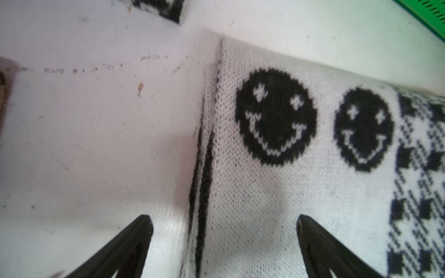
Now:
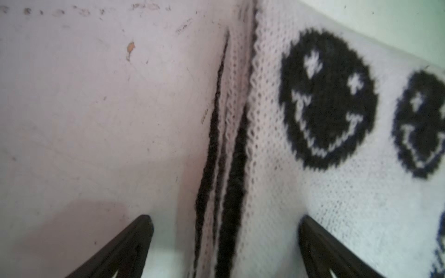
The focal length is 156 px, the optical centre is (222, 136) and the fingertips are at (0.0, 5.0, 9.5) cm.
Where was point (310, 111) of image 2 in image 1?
[261, 124]
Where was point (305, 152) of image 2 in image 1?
[261, 153]
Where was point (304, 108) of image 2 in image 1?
[256, 122]
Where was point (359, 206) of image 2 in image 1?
[315, 195]
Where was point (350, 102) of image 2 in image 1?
[294, 115]
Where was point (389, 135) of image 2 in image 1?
[332, 138]
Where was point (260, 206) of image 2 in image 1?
[223, 191]
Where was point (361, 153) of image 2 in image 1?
[310, 153]
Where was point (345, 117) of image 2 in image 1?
[291, 126]
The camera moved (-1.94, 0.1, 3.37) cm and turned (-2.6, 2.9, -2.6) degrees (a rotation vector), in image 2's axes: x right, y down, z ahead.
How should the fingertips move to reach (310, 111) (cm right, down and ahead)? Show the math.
Same point in image 1: (261, 124)
Lens distortion: small
Without the rotation = (261, 124) rotated by (2.6, -2.9, 2.6) degrees = (254, 119)
Shift in x = 254 - 310 = -56 px
Pixels from centre = 254 - 222 = 32 px
Depth = (focal length * move right - pixels from centre * move ahead) / shift = (156 * (-1.94) - 32 * 3.37) / (-56) = (-302.64 - 107.84) / (-56) = -410.48 / (-56) = 7.3 cm
Right of the camera = (x - centre x) * depth / focal length = (310 - 222) * 7.3 / 156 = 4.1 cm
Down from the camera = (y - centre y) * depth / focal length = (111 - 136) * 7.3 / 156 = -1.2 cm
Offset = (right, down, depth) - fingertips = (4.1, -1.2, 7.3) - (0.0, 5.0, 9.5) = (4.1, -6.2, -2.2) cm
Between the fingers? no
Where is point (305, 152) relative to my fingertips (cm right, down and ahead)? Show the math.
Same point in image 1: (261, 153)
Lens distortion: small
Without the rotation = (261, 153) rotated by (2.6, -2.9, 2.6) degrees = (252, 147)
Shift in x = 252 - 305 = -53 px
Pixels from centre = 252 - 222 = 30 px
Depth = (focal length * move right - pixels from centre * move ahead) / shift = (156 * (-1.94) - 30 * 3.37) / (-53) = (-302.64 - 101.1) / (-53) = -403.74 / (-53) = 7.6 cm
Right of the camera = (x - centre x) * depth / focal length = (305 - 222) * 7.6 / 156 = 4.0 cm
Down from the camera = (y - centre y) * depth / focal length = (152 - 136) * 7.6 / 156 = 0.8 cm
Offset = (right, down, depth) - fingertips = (4.0, 0.8, 7.6) - (0.0, 5.0, 9.5) = (4.0, -4.2, -1.9) cm
Between the fingers? no
